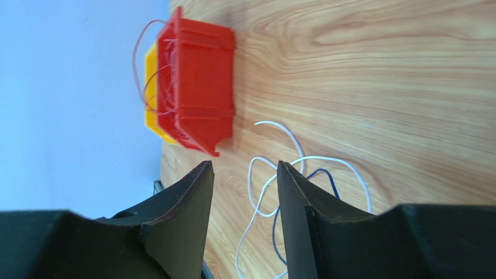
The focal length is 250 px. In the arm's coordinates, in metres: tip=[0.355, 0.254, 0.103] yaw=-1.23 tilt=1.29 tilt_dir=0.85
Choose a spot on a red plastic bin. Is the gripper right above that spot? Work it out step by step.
Red plastic bin: at (195, 98)
Spot straight below the gripper: (338, 167)
Gap right in the image ≈ -0.162 m
Gap up in the image ≈ 0.086 m
Image right, in the arm's axes = (cos(yaw), sin(yaw)) = (cos(-1.23), sin(-1.23)) = (0.334, -0.942)
Image up, in the arm's axes = (-sin(yaw), cos(yaw)) = (0.942, 0.334)
Move = gap right × image right + gap up × image up = -0.162 × (0.334, -0.942) + 0.086 × (0.942, 0.334) = (0.027, 0.181) m
Goal = tip + move = (0.355, 0.254) + (0.027, 0.181) = (0.382, 0.435) m
Length of the move = √(0.027² + 0.181²) = 0.183 m
Lined up (within 0.02 m)? 0.183 ≥ 0.02, so no
